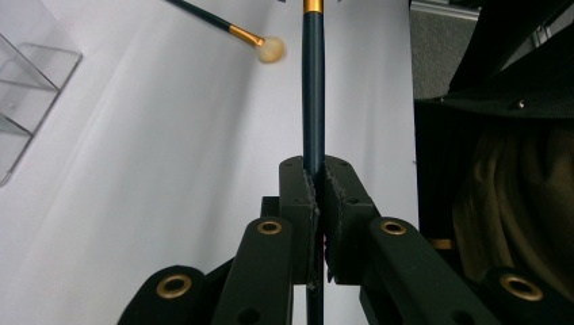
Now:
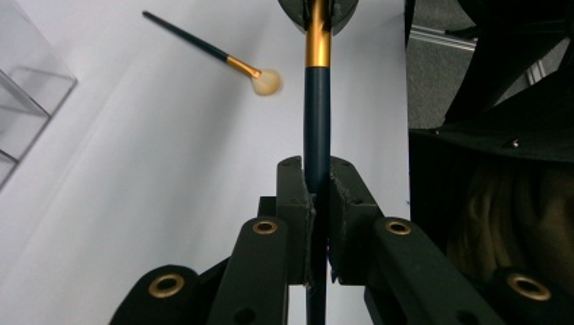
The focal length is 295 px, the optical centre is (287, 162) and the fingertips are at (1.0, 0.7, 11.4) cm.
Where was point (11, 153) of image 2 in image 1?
[25, 126]
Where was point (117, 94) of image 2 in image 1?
[123, 67]
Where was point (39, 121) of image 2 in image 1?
[49, 95]
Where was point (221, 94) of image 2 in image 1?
[226, 63]
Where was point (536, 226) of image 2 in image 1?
[543, 185]
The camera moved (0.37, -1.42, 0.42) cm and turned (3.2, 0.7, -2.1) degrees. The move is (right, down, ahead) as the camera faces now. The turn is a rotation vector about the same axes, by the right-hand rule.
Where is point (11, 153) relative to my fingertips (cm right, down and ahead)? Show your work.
In image 1: (25, 126)
Lens distortion: small
Without the rotation = (25, 126) rotated by (-3.2, -0.7, 2.1) degrees = (21, 133)
Shift in y = 133 - 153 = -20 px
Pixels from centre = 133 - 162 = -29 px
Depth = (focal length * move down - pixels from centre * move ahead) / shift = (295 * (-1.42) - (-29) * 0.42) / (-20) = (-418.9 - (-12.18)) / (-20) = -406.72 / (-20) = 20.3 cm
Right of the camera: about -19.2 cm
Down from the camera: about -0.6 cm
Offset = (right, down, depth) - fingertips = (-19.2, -0.6, 20.3) - (1.0, 0.7, 11.4) = (-20.2, -1.3, 8.9) cm
Is that point where the fingertips would close? no
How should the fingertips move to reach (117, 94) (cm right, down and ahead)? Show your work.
In image 1: (123, 67)
Lens distortion: small
Without the rotation = (123, 67) rotated by (-3.2, -0.7, 2.1) degrees = (124, 78)
Shift in y = 78 - 94 = -16 px
Pixels from centre = 78 - 162 = -84 px
Depth = (focal length * move down - pixels from centre * move ahead) / shift = (295 * (-1.42) - (-84) * 0.42) / (-16) = (-418.9 - (-35.28)) / (-16) = -383.62 / (-16) = 24.0 cm
Right of the camera: about -14.0 cm
Down from the camera: about -5.6 cm
Offset = (right, down, depth) - fingertips = (-14.0, -5.6, 24.0) - (1.0, 0.7, 11.4) = (-15.0, -6.3, 12.6) cm
Is that point where the fingertips would close? no
